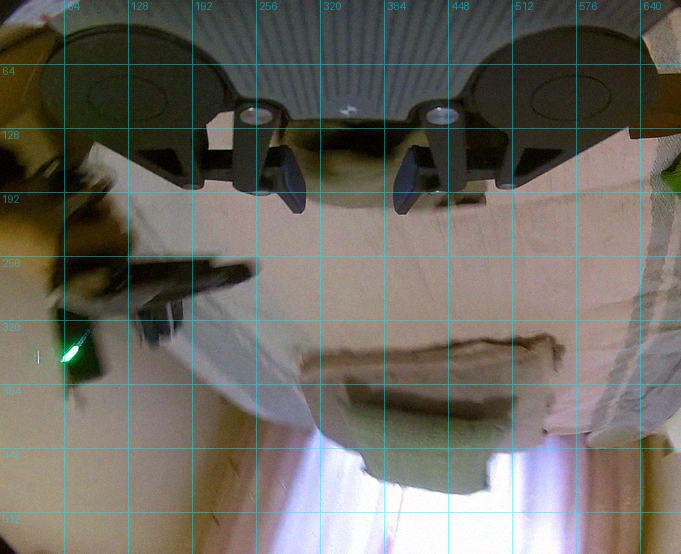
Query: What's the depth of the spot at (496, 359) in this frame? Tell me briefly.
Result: Approximately 23.3 inches.
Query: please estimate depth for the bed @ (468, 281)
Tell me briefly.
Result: Roughly 20.5 inches.
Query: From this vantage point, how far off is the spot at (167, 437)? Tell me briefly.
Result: About 75.4 inches.
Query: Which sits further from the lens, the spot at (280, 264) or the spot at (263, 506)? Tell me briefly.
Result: That's the spot at (263, 506).
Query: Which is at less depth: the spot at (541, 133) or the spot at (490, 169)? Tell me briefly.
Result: The spot at (541, 133).
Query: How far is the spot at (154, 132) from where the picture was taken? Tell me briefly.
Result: Looks like 2.4 inches.
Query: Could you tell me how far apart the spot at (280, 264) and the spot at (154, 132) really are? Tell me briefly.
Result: Best guess: 22.1 inches.
